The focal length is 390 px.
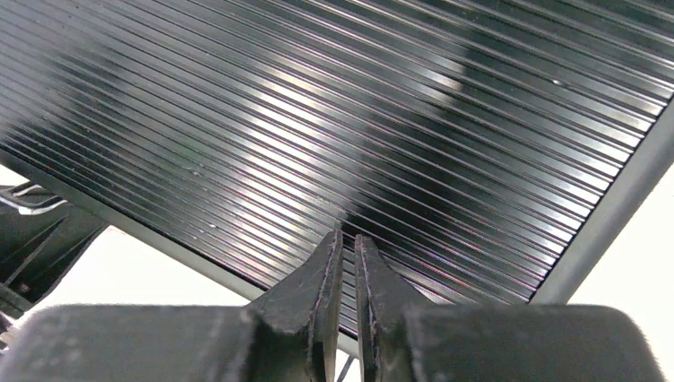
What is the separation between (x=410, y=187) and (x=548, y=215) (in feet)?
0.207

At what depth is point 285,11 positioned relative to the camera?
169 millimetres

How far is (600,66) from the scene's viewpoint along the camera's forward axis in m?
0.141

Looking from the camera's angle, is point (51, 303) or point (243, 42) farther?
point (51, 303)

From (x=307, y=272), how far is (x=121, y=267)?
0.816ft

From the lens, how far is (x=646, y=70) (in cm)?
13.8

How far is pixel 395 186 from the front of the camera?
185 mm

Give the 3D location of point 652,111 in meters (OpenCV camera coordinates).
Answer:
(0.121, -0.030, 0.142)

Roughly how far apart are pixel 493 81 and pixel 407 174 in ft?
0.180

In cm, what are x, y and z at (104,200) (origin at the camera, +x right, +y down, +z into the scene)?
(-15.2, 0.6, 25.9)

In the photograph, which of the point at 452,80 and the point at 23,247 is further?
the point at 23,247

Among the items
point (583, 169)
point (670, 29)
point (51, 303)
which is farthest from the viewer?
point (51, 303)

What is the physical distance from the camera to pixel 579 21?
0.449 ft

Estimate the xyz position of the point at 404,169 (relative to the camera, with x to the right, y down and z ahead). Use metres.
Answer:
(0.032, -0.010, 0.182)

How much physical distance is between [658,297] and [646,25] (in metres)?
0.128

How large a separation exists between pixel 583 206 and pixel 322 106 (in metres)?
0.123

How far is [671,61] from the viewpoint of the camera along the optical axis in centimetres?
13.4

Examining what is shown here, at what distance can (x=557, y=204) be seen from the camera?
0.551 ft

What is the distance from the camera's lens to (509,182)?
17.1 centimetres

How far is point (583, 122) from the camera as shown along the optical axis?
0.499ft

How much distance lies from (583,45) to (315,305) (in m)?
0.137

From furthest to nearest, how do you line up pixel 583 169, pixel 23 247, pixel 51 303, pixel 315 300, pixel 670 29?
pixel 51 303
pixel 23 247
pixel 583 169
pixel 670 29
pixel 315 300

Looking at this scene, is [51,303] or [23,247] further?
[51,303]
